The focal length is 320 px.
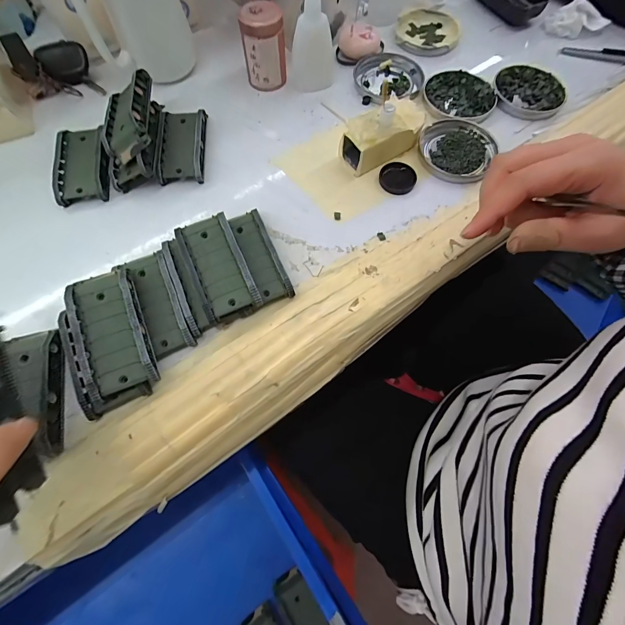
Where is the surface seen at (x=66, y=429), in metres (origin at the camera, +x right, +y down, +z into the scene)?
(-0.178, 0.085, 0.234)

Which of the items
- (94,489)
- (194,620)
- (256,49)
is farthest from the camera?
(194,620)

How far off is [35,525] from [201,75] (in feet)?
1.508

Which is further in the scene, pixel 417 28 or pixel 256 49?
pixel 417 28

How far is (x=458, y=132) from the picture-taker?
345 mm

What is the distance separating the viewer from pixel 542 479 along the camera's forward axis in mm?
165

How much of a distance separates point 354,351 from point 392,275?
0.075 metres

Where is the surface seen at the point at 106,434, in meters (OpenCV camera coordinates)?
(-0.147, 0.087, 0.230)

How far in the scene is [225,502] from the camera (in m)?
0.429

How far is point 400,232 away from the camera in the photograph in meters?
0.301

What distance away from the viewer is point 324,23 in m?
0.326

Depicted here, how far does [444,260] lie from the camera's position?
0.291 meters

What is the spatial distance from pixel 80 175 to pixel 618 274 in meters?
0.469

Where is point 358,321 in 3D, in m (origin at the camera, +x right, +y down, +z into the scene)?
(0.038, 0.008, 0.265)

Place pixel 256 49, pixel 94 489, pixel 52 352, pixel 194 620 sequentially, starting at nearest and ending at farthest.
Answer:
pixel 94 489 < pixel 52 352 < pixel 256 49 < pixel 194 620

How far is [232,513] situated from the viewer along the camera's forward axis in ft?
1.409

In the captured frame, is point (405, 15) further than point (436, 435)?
Yes

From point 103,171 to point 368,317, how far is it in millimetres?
286

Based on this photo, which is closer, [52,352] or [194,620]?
[52,352]

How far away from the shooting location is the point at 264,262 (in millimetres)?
274

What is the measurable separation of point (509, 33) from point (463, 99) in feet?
0.536

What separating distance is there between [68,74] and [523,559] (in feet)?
1.942

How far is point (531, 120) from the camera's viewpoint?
0.357m
